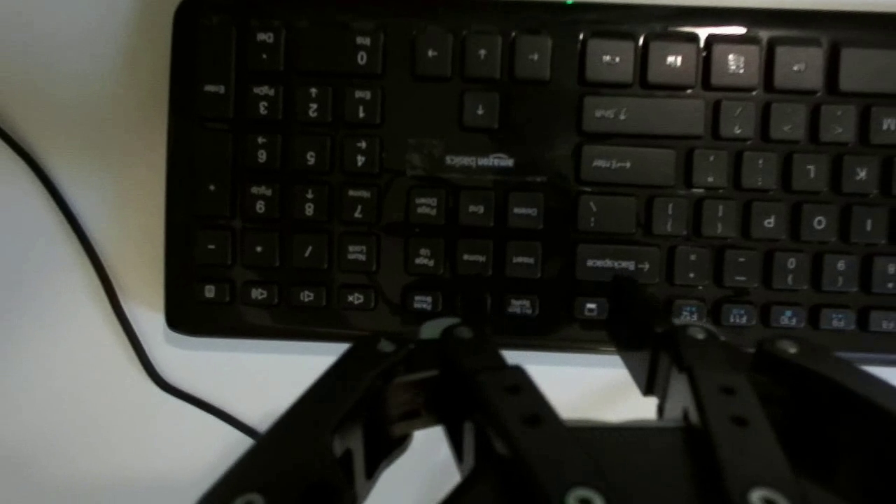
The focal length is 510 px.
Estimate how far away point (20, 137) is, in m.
0.218
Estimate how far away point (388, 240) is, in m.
0.202
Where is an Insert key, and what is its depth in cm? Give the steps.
Location: (523, 260)
Edge pixels: (522, 278), (524, 242)
Apparent size = sqrt((524 - 522)**2 + (278 - 242)**2) = 36 px
True size ~ 1.4 cm
Distance = focal length * true size / apparent size = 510 * 1.4 / 36 = 19.8 cm
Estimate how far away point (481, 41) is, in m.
0.195
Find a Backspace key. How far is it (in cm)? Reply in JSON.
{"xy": [617, 264], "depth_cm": 19.9}
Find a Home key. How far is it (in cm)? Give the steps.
Location: (474, 260)
Edge pixels: (456, 256), (492, 257)
Apparent size = sqrt((492 - 456)**2 + (257 - 256)**2) = 36 px
True size ~ 1.4 cm
Distance = focal length * true size / apparent size = 510 * 1.4 / 36 = 19.8 cm
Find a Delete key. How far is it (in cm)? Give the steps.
Location: (525, 211)
Edge pixels: (525, 228), (526, 192)
Apparent size = sqrt((526 - 525)**2 + (228 - 192)**2) = 36 px
True size ~ 1.4 cm
Distance = focal length * true size / apparent size = 510 * 1.4 / 36 = 19.8 cm
